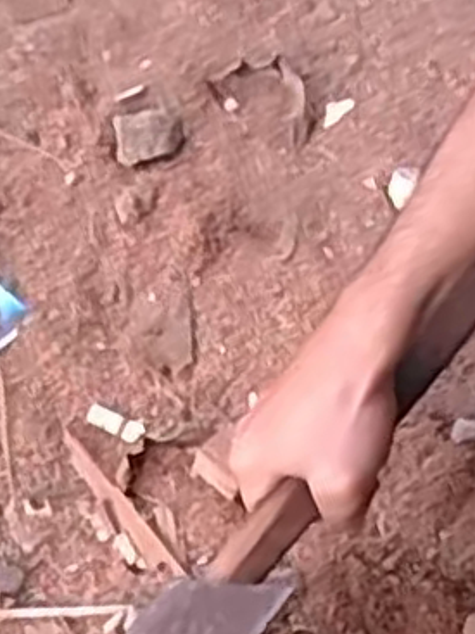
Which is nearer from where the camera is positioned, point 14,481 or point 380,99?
point 14,481

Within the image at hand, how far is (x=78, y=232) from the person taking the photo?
2.323 feet

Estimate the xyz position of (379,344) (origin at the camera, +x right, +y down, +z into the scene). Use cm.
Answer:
(6.5, 1.3, 49.1)

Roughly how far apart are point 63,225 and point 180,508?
0.680ft

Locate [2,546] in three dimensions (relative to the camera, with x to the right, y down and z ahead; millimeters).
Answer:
(-135, 132, 609)

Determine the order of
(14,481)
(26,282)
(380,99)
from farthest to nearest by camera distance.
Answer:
(380,99) → (26,282) → (14,481)

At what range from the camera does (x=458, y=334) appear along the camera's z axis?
0.563m

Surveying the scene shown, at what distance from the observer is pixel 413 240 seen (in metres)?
0.482

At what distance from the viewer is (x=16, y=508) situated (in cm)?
61.6

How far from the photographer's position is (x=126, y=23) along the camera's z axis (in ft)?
2.589

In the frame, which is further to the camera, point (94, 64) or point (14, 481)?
point (94, 64)

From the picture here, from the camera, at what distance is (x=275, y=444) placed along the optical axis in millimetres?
522

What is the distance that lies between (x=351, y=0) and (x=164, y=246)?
243mm

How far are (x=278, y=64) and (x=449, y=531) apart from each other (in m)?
0.348

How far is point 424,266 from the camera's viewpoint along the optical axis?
0.482 m

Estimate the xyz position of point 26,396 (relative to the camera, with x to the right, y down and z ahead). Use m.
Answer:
(-0.126, 0.049, 0.652)

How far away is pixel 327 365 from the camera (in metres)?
0.505

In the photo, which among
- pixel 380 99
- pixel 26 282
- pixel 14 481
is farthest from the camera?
pixel 380 99

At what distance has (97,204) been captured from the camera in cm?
71.6

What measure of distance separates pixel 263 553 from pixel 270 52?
40.4 cm

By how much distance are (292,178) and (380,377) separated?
0.269 m

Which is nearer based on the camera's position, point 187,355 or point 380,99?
point 187,355

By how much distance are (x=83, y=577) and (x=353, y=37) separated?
0.426 meters
